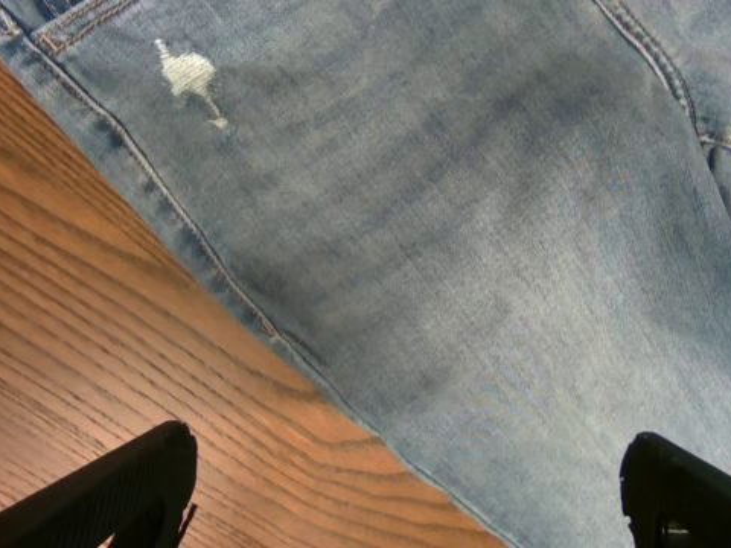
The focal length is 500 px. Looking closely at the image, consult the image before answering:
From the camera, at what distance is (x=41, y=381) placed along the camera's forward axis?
22.7cm

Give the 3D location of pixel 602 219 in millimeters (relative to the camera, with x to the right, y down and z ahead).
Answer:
(119, -27, 237)

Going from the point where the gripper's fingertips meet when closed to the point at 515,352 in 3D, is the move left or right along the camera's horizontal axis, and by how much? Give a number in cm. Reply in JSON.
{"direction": "right", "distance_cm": 6.7}

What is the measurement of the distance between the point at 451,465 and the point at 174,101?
0.698 ft

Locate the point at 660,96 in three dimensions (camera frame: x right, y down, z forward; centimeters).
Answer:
(14.6, -8.8, 23.1)

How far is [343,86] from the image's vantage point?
219mm

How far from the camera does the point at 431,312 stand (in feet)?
0.776

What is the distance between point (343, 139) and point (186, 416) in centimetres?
14.5

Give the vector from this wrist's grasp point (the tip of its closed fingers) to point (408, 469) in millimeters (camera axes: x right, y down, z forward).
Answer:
(14, 64, 152)

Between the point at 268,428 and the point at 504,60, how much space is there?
0.204 m

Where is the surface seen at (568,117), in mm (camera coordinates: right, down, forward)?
(98, -75, 229)

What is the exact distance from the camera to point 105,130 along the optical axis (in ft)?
0.704

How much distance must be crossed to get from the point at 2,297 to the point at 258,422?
11.9 cm

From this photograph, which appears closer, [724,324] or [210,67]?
[210,67]

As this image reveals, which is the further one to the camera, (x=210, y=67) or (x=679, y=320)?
(x=679, y=320)

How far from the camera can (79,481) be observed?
0.236ft

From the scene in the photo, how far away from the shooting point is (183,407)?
0.766 ft

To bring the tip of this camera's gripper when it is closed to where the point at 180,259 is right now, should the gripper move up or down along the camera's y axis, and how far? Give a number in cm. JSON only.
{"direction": "up", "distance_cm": 4.0}

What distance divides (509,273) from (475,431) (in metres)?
0.082

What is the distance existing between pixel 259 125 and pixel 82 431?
0.157 metres

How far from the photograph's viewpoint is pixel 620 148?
0.765 feet

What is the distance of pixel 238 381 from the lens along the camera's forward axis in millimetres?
234

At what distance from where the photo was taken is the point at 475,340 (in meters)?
0.240

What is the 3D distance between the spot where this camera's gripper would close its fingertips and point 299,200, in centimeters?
15.0

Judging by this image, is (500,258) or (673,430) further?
(673,430)
